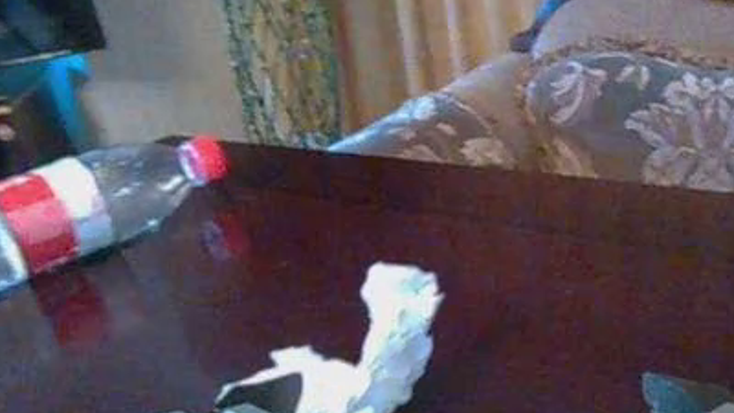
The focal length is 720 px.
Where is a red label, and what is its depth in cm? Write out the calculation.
Position in the image: (26, 199)
Edge pixels: (15, 178), (58, 263)
Apparent size = sqrt((58 - 15)^2 + (263 - 178)^2) = 95 px
Actual size ≈ 5.7 cm
Depth = focal length * actual size / apparent size = 720 * 5.7 / 95 = 43.2 cm
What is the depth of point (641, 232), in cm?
40.0
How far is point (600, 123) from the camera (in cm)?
138.4
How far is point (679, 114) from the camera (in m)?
1.322
